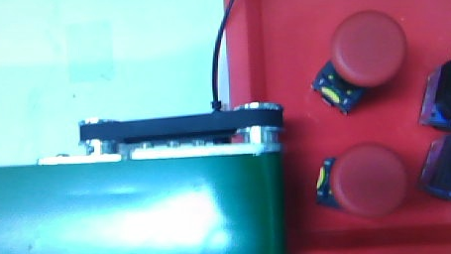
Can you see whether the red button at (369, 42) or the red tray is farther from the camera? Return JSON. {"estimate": "red tray"}
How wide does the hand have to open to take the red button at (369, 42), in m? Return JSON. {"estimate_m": 0.036}
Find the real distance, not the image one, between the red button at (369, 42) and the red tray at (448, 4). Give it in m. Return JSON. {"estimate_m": 0.116}
